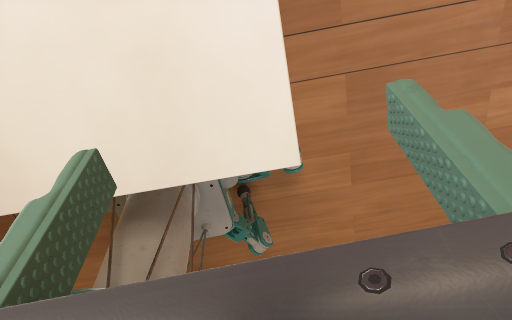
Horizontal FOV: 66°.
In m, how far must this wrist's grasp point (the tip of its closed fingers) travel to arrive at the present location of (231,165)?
0.287

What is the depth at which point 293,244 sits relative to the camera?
1.525 meters

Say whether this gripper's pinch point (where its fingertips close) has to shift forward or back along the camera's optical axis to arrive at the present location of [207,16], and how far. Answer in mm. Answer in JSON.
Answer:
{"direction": "forward", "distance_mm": 199}

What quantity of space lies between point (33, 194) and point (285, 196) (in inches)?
40.11

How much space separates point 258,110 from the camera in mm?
403

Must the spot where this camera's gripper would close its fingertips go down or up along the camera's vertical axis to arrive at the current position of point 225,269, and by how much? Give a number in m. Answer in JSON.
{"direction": "down", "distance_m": 0.027}

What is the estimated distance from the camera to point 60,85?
38.1 centimetres

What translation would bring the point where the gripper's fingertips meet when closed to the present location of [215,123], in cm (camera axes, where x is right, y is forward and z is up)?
(-3.7, 25.7, 3.0)

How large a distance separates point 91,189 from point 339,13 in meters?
1.054

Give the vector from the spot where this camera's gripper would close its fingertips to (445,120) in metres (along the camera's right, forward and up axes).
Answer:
(0.059, -0.041, 0.003)

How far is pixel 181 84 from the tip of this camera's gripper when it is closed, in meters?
0.251

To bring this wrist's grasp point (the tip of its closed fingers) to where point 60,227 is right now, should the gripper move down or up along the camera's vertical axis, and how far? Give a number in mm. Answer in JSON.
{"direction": "down", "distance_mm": 29}

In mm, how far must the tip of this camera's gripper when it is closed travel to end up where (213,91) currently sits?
248

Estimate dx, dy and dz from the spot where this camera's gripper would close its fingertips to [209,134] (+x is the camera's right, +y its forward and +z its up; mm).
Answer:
(-44, 263, 19)

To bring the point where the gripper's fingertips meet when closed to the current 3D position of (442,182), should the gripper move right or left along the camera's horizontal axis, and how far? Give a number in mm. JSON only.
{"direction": "right", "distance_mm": 56}

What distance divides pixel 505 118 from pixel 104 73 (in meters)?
1.298

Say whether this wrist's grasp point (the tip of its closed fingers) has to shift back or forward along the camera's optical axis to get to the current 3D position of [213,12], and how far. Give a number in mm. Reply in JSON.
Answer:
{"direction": "forward", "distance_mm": 198}

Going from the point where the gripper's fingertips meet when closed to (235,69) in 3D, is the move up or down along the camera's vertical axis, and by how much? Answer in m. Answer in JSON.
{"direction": "up", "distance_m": 0.079}

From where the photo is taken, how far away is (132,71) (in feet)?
1.234

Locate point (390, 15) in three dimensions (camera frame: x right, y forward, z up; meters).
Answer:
(0.369, 1.076, 0.397)
